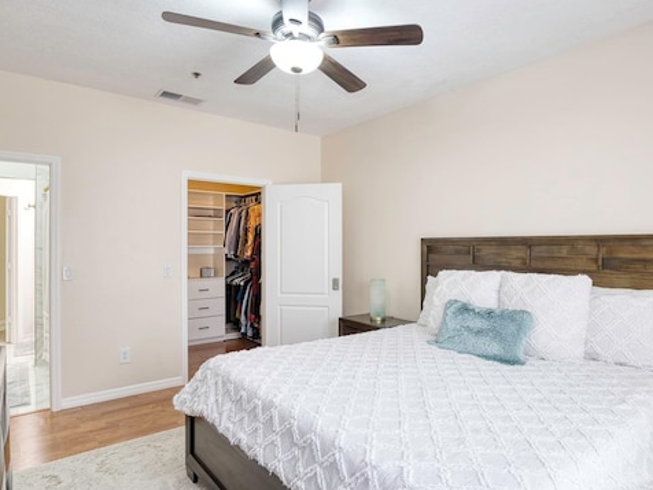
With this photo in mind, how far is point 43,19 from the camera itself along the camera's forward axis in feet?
8.19

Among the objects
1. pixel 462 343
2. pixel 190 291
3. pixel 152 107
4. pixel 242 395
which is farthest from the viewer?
pixel 190 291

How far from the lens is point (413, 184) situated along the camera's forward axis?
3.77 m

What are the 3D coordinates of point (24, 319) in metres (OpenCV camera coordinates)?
(-3.96, 0.99, 5.64)

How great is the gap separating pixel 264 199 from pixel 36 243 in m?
2.62

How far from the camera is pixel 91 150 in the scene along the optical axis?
3.56 metres

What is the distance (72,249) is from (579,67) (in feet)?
13.0

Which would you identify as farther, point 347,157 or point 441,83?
point 347,157

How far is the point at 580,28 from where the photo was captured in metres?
2.38

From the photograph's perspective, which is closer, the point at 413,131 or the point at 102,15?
the point at 102,15

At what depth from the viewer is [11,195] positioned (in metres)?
5.56

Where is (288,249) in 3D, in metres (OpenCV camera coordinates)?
(-0.38, 0.05, 4.32)

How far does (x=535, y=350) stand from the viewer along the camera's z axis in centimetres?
224

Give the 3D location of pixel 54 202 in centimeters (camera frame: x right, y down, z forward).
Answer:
(-214, -33, 342)

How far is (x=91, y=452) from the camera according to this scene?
2668 mm

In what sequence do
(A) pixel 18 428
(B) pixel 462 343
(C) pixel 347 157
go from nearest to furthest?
(B) pixel 462 343 → (A) pixel 18 428 → (C) pixel 347 157

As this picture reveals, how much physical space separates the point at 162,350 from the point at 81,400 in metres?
0.71

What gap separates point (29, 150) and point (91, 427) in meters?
2.13

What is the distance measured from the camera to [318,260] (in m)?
4.23

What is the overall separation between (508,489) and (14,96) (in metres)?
3.97

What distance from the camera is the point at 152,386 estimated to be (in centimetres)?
382

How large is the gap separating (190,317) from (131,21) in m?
3.91

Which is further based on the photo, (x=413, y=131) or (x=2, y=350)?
(x=413, y=131)
